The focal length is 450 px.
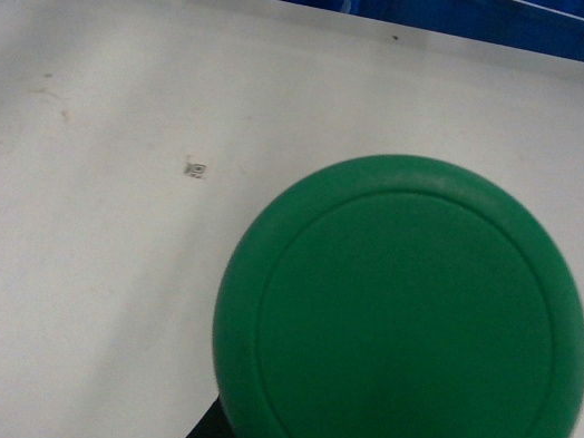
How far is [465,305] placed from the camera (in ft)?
0.206

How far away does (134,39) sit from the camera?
39.9 centimetres

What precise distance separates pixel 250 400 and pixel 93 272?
226 mm

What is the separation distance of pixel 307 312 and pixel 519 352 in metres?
0.031

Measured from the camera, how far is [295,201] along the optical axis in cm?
6.8

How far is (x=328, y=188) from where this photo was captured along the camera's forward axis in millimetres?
67

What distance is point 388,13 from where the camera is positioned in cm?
68.1

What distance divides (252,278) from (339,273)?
0.042 ft

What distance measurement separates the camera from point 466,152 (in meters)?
0.342

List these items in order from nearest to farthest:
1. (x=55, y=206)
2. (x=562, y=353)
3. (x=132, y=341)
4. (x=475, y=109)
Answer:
(x=562, y=353), (x=132, y=341), (x=55, y=206), (x=475, y=109)

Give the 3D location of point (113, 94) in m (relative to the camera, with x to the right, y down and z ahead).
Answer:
(-0.139, -0.097, 0.356)

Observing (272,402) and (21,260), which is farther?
(21,260)

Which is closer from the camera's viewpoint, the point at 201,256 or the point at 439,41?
the point at 201,256

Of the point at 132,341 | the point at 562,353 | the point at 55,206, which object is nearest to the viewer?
the point at 562,353

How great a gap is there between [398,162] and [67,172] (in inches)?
11.45

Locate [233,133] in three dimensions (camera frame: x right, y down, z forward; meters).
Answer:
(-0.044, -0.064, 0.339)

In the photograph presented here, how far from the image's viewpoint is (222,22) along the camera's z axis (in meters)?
0.421

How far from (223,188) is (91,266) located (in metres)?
0.094

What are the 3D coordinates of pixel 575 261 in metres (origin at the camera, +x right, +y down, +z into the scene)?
(0.189, 0.028, 0.288)

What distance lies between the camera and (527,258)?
0.063 metres

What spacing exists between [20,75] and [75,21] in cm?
8.1

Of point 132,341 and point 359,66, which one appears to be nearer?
point 132,341

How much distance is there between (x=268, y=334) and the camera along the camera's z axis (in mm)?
64
